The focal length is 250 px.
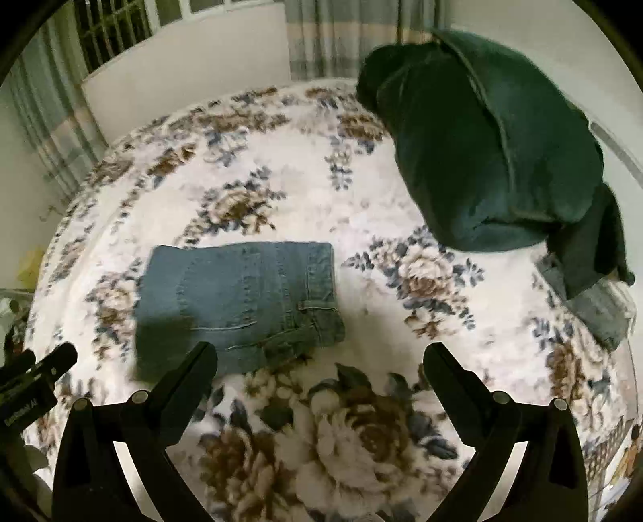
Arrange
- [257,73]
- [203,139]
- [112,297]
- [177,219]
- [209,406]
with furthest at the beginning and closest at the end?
[257,73] → [203,139] → [177,219] → [112,297] → [209,406]

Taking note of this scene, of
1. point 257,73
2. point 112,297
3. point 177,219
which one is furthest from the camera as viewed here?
point 257,73

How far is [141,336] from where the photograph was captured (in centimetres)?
32.7

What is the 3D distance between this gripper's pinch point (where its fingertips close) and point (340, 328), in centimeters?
23.0

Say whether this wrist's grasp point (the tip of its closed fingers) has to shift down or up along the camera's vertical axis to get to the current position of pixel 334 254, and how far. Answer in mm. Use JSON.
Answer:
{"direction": "up", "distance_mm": 65}

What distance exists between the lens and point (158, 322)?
0.343m

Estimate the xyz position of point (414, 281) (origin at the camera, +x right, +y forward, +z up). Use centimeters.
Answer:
(16.3, 41.5, -1.9)

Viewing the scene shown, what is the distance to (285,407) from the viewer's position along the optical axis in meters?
0.311

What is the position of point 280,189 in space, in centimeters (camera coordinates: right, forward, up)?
(-9.4, 53.8, 18.3)

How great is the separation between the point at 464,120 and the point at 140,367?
2.490 ft

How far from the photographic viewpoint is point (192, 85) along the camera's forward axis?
1029mm

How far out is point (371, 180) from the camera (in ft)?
1.799

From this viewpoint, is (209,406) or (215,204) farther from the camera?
(215,204)

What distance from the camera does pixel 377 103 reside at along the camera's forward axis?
2.078ft

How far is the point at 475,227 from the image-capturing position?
401mm

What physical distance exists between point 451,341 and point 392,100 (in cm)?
60.5

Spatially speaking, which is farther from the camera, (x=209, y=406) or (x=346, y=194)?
(x=346, y=194)

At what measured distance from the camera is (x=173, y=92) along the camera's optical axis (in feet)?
3.364

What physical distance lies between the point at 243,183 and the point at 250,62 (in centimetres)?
111.2

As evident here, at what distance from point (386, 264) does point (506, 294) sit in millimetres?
260

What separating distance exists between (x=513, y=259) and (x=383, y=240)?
31.3 centimetres

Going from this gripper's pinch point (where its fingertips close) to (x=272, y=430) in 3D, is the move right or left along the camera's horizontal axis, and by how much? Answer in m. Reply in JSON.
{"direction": "left", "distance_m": 0.070}

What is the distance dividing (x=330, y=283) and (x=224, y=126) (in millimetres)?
739

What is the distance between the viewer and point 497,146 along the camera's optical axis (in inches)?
13.65

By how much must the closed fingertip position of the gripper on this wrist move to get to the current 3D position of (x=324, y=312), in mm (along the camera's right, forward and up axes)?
(4, 224, -25)

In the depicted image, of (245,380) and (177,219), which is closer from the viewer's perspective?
(245,380)

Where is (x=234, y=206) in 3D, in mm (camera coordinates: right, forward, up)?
(-192, 515, 141)
